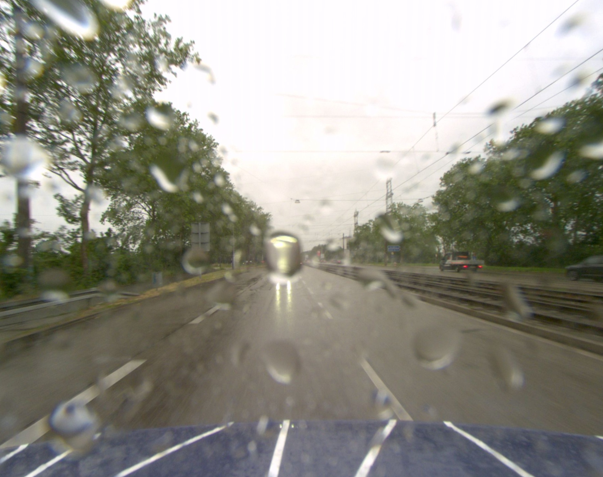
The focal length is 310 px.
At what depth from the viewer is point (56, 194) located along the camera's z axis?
1601cm

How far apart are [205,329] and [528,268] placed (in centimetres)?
3641

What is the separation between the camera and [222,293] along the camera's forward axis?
16137 millimetres

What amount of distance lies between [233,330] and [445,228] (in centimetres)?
4704

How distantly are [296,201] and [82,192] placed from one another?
69.8ft

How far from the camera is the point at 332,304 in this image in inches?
405

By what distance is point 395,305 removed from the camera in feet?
32.1

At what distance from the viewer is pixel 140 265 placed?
26969 mm

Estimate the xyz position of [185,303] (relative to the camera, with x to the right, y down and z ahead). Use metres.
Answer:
(-4.73, 2.63, 12.29)

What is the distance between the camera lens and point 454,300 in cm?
1047

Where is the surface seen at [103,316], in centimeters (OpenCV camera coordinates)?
(-621, 244, 940)

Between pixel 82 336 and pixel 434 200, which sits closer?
pixel 82 336

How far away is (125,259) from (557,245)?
43.8 meters

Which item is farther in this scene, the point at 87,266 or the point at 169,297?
the point at 87,266

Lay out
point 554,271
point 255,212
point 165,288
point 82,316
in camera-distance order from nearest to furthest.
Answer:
point 82,316
point 165,288
point 554,271
point 255,212

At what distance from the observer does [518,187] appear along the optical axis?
3865 cm

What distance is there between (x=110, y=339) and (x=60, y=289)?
10322 mm

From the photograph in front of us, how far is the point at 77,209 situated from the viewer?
16607 millimetres

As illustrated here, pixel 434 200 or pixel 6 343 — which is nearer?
pixel 6 343

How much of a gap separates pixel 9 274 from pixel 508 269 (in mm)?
37568

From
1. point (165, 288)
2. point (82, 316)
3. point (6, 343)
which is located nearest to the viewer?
point (6, 343)

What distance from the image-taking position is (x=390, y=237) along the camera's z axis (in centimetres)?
7447

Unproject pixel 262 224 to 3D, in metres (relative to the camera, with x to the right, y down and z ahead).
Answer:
(-10.03, -3.36, 79.49)
